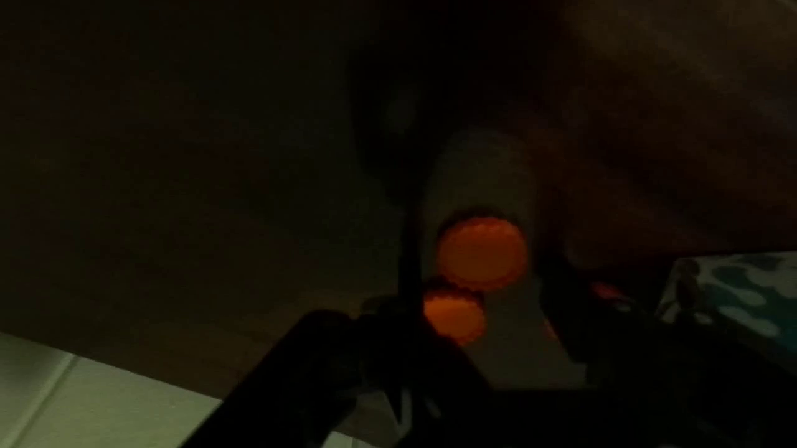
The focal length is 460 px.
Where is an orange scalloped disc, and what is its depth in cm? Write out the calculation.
Position in the image: (482, 254)
Endpoints: (437, 254), (527, 254)
Apparent span = 527 - 437 = 90 px
Physical span ~ 3.0 cm
Distance = focal length * physical span / apparent span = 460 * 3.0 / 90 = 15.3 cm
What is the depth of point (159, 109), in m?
0.136
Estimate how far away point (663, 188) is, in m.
0.141
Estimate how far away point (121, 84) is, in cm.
13.1
